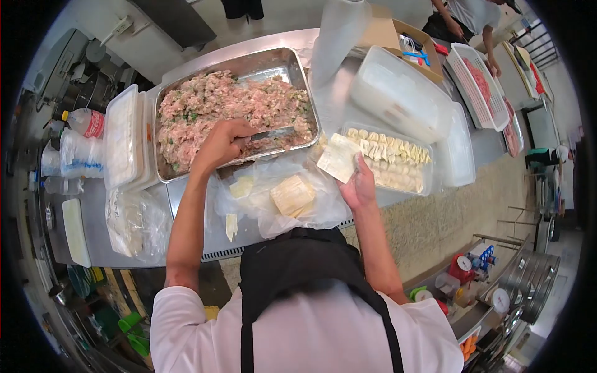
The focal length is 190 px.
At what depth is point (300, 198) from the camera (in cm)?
48.3

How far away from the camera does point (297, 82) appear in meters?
0.501

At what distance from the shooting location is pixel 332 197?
49.0 cm

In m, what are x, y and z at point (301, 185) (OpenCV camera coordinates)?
(0.009, -0.001, 0.492)

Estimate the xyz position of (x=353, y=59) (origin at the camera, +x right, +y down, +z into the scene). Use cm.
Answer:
(19.7, -45.4, 55.7)

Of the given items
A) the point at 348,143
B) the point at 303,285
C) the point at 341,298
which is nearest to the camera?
the point at 341,298

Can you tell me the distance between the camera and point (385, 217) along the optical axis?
147.0 centimetres

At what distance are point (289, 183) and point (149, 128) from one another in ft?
1.612

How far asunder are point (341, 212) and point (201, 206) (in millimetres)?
345

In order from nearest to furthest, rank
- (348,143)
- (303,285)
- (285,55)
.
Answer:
(303,285) < (348,143) < (285,55)

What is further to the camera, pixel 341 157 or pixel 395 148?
pixel 395 148

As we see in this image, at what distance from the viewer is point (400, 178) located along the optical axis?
51.2 cm

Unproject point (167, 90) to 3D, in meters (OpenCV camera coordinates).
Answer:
(-0.435, -0.319, 0.467)

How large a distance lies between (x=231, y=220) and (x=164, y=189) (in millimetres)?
267

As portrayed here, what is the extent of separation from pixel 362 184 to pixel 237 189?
33.6 cm

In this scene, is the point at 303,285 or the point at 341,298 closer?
the point at 341,298

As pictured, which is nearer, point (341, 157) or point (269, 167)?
point (341, 157)

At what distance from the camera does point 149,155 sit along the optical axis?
462mm

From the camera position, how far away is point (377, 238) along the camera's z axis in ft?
1.201

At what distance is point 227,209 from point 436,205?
6.092ft

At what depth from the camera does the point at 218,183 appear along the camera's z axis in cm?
50.6

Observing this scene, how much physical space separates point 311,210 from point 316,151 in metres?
0.156

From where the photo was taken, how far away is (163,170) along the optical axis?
0.474 m
